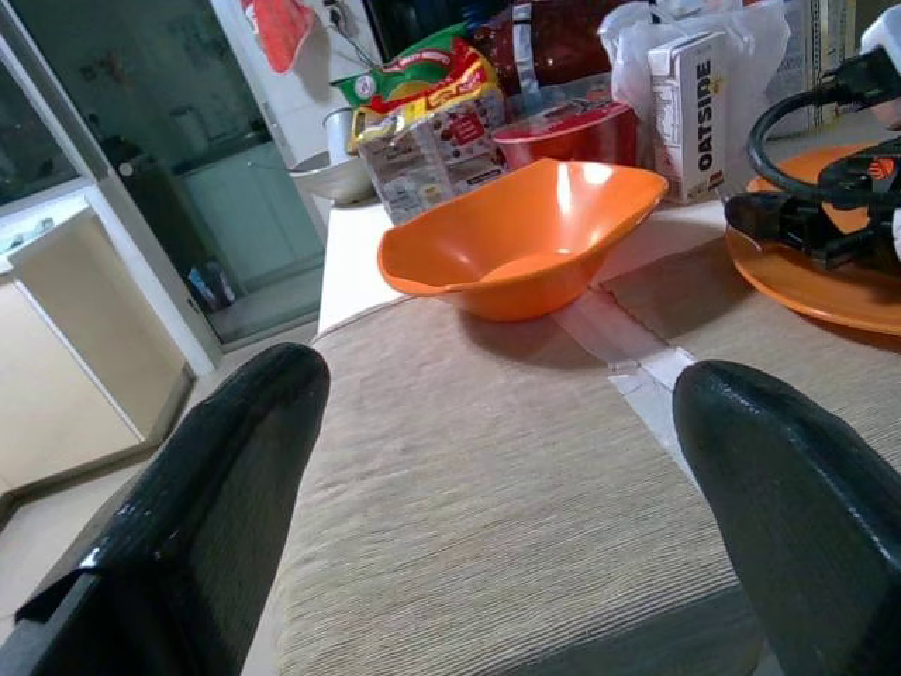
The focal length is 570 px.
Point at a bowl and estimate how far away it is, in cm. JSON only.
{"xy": [521, 240], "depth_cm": 45.8}
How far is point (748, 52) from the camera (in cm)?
42.4
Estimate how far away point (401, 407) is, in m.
0.341
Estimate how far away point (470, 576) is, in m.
0.226
